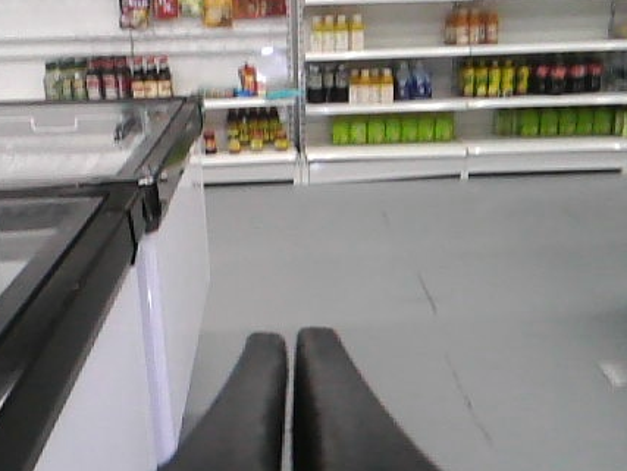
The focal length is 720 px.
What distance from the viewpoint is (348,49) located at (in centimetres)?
388.4

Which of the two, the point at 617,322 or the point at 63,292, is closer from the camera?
the point at 63,292

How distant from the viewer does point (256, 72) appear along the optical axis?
13.669ft

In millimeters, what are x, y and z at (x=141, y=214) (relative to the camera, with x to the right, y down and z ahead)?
(-243, -29, 1019)

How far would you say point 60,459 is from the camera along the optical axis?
0.662 meters

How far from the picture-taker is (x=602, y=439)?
1.832 meters

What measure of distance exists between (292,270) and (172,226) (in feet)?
5.336

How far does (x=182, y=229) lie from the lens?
1403mm

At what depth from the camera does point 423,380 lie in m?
2.090

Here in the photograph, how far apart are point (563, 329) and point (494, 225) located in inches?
39.79

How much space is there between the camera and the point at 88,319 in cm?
71.8

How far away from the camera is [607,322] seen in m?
2.419

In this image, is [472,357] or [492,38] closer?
[472,357]

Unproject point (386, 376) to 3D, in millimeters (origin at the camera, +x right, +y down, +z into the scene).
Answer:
(210, 404, 2118)

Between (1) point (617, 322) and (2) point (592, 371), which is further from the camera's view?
(1) point (617, 322)

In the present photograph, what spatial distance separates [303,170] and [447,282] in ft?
4.902

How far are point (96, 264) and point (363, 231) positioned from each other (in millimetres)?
2568

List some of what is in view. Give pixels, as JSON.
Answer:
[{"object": "glass-topped freezer", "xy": [62, 275]}]
